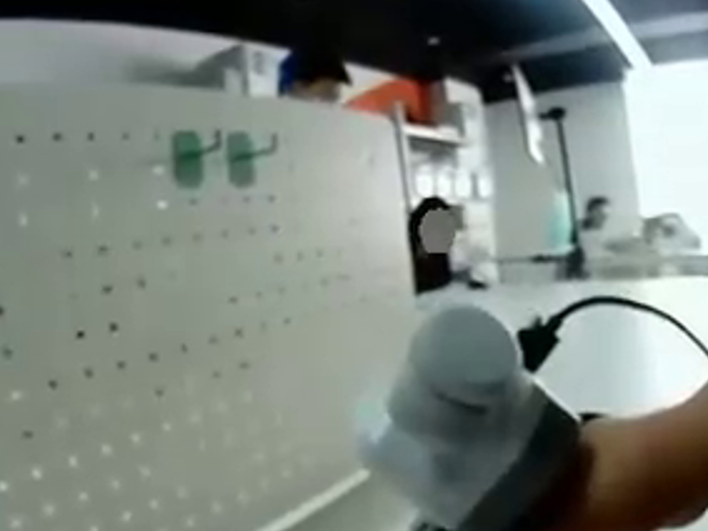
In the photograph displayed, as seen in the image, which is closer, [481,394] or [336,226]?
[481,394]

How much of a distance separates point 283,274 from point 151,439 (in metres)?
0.176

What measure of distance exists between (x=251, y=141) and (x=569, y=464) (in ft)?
1.136

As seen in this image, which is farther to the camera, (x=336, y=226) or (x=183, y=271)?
(x=336, y=226)

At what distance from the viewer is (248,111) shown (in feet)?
1.393

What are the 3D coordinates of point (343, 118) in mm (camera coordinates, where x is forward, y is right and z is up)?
(519, -10, 147)

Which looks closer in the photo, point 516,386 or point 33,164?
point 516,386

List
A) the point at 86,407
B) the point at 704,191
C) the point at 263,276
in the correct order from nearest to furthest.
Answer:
the point at 86,407 → the point at 263,276 → the point at 704,191

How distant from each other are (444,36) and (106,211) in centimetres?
442.6

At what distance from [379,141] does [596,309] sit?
969 mm

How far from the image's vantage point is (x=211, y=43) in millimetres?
3276

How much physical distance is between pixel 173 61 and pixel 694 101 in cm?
463.7

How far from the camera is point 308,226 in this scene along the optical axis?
471 mm

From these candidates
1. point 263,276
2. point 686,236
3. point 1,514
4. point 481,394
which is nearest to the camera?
point 481,394

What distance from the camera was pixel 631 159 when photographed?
15.585ft

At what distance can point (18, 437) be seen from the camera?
0.264m

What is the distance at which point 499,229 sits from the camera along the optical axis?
5137 mm

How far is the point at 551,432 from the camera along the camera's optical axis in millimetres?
174

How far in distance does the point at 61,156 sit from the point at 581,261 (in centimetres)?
212.4

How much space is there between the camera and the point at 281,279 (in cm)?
44.2

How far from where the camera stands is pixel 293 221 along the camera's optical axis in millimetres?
459

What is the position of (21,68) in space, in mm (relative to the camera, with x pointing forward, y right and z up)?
(2331, -1768, 1128)

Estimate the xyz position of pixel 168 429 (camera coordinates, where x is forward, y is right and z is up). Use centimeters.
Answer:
(34.8, -13.2, -11.3)
